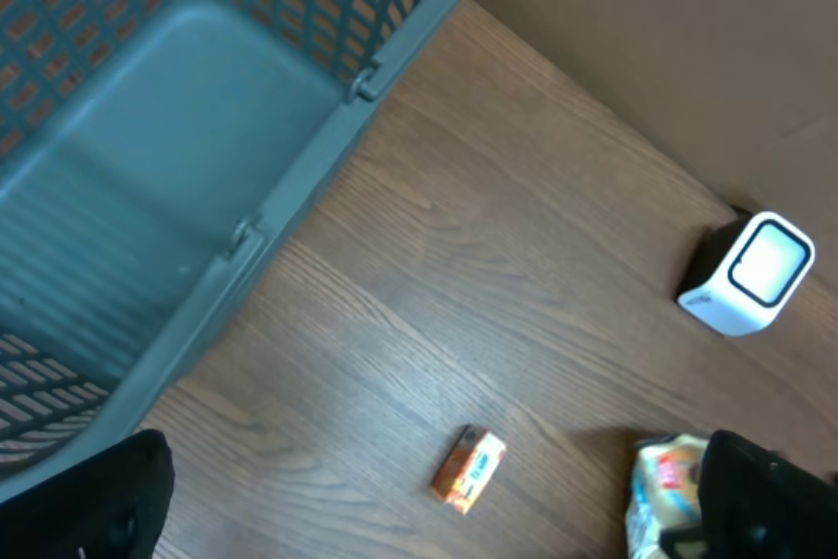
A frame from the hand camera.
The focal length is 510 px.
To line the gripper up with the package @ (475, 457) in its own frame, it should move 44 mm right and 280 mm down.
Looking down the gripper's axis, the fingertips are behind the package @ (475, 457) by 278 mm.
